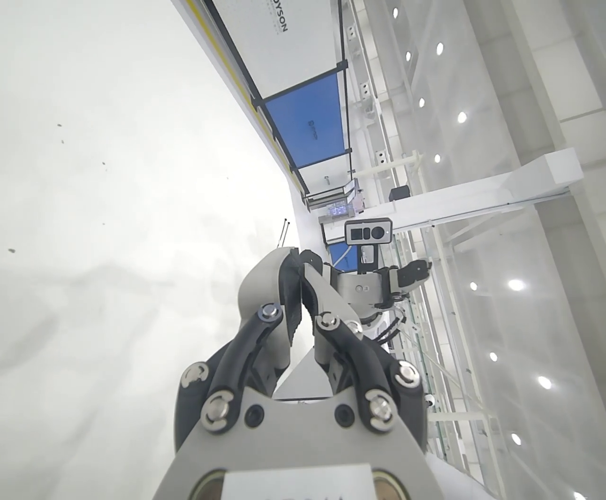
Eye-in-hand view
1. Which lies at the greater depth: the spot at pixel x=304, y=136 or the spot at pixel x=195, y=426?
The spot at pixel x=304, y=136
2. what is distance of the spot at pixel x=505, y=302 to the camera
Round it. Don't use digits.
Three hundred eighty-two centimetres
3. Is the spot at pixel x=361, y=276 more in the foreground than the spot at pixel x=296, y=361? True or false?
True
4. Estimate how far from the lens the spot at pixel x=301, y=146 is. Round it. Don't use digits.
Two hundred seventy-four centimetres
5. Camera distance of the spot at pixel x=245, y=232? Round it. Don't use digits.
Thirty-eight centimetres
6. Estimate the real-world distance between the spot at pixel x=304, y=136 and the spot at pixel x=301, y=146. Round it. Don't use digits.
Fifteen centimetres
